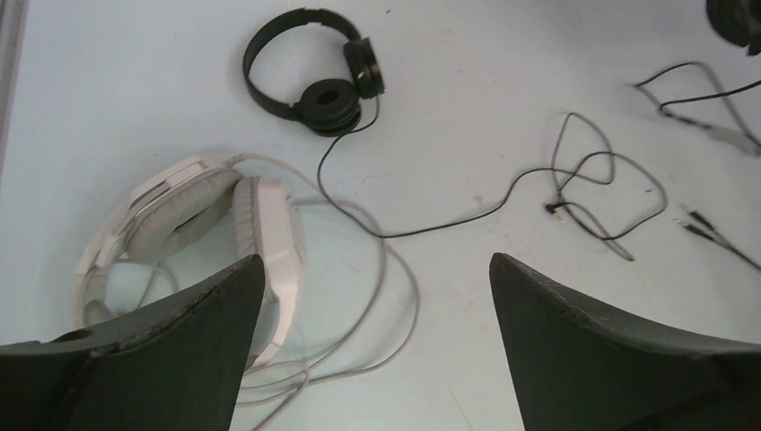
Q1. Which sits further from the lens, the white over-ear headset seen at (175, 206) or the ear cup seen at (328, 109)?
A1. the ear cup

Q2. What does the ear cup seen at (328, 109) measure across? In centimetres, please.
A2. about 7 centimetres

